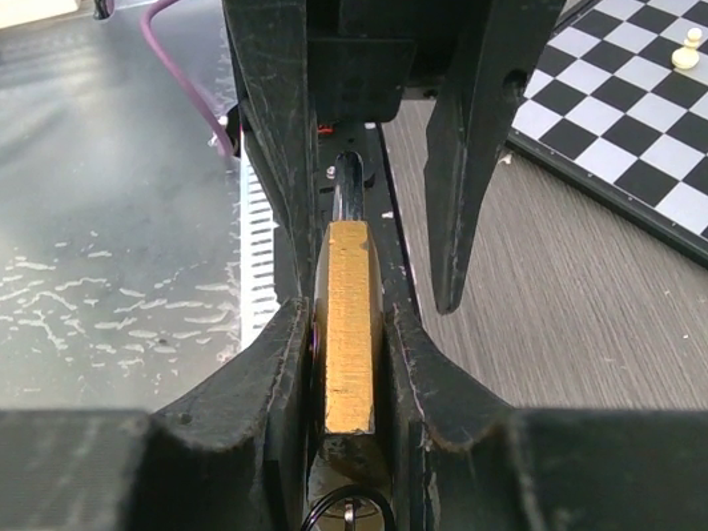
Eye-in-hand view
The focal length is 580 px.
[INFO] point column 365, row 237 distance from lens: 13 cm.
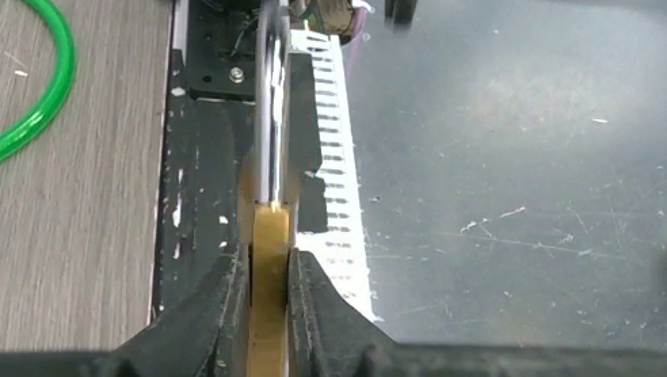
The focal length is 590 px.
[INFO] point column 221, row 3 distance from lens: 42 cm.
